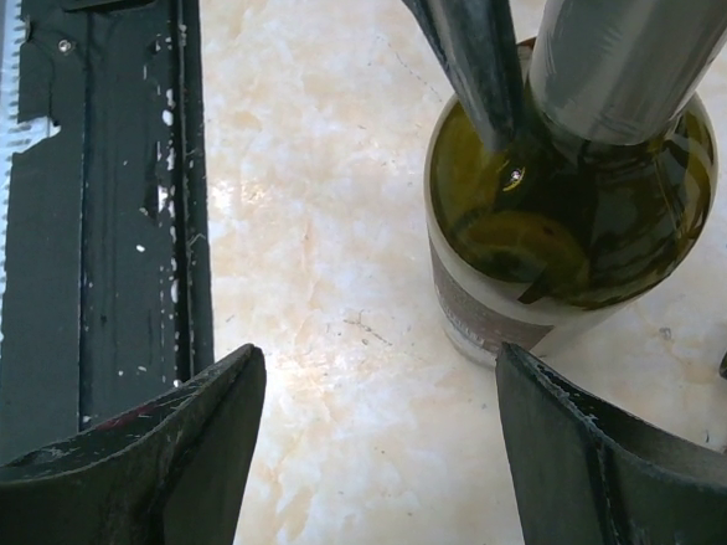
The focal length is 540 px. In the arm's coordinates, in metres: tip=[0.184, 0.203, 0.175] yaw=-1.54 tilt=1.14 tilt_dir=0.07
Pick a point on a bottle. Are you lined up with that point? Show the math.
Bottle: pixel (567, 212)
Going straight down, the gripper lands at: (407, 396)
Error right in the image ≈ 0.045 m
Error up in the image ≈ 0.028 m
Image right, in the arm's axes = (cos(yaw), sin(yaw)) = (cos(-1.54), sin(-1.54)) = (0.031, -1.000)
Image up, in the arm's axes = (-sin(yaw), cos(yaw)) = (1.000, 0.031)
Move = error right · image right + error up · image up = 0.045 · (0.031, -1.000) + 0.028 · (1.000, 0.031) = (0.029, -0.044) m
Goal = tip + move = (0.184, 0.203) + (0.029, -0.044) = (0.213, 0.159) m
Length of the move = √(0.029² + (-0.044)²) = 0.053 m
Lined up (within 0.02 m)? 0.053 ≥ 0.02, so no
